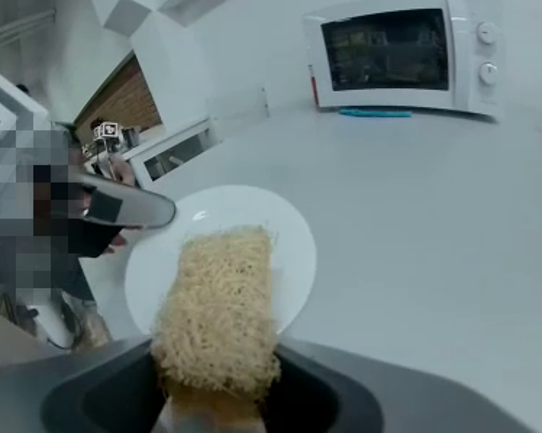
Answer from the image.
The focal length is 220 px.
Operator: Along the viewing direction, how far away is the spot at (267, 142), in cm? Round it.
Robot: About 45 centimetres from the camera.
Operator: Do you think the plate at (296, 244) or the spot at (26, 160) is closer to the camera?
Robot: The spot at (26, 160) is closest.
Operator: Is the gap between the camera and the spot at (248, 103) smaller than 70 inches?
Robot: Yes.
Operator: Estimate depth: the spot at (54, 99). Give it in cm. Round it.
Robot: That's 258 centimetres.
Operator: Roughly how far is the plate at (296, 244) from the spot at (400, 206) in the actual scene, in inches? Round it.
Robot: About 4 inches, straight-line.
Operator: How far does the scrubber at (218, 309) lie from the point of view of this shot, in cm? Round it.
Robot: Around 9 centimetres.
